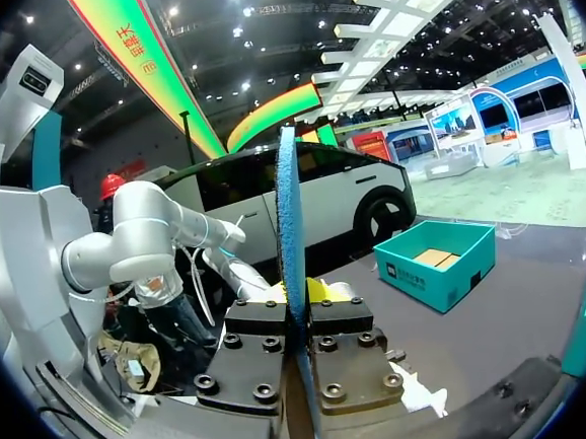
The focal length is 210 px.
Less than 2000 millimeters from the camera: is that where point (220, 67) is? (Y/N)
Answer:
N
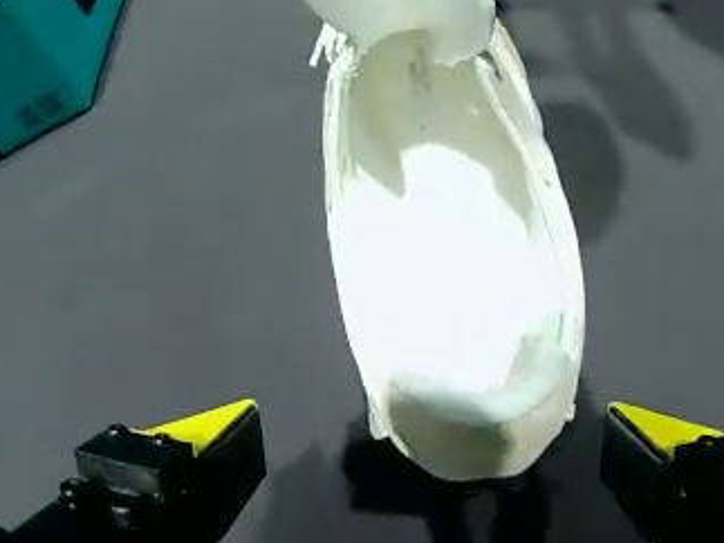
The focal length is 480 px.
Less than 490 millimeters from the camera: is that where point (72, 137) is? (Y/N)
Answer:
Y
